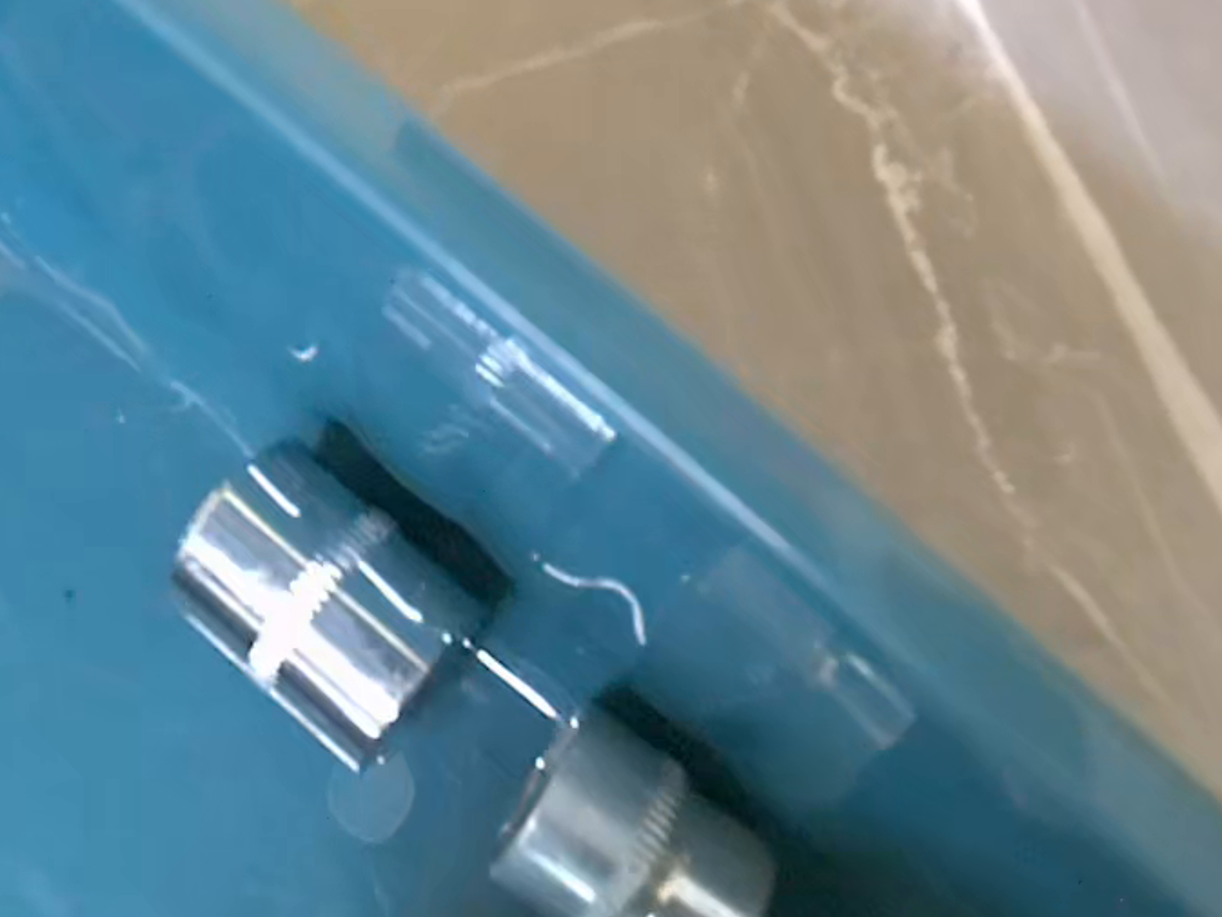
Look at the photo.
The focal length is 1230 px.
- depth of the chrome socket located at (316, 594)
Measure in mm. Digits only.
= 110
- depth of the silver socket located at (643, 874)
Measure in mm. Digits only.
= 109
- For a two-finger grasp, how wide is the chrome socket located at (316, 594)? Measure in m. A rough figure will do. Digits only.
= 0.02
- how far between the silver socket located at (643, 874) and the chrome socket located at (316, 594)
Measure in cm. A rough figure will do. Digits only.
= 4
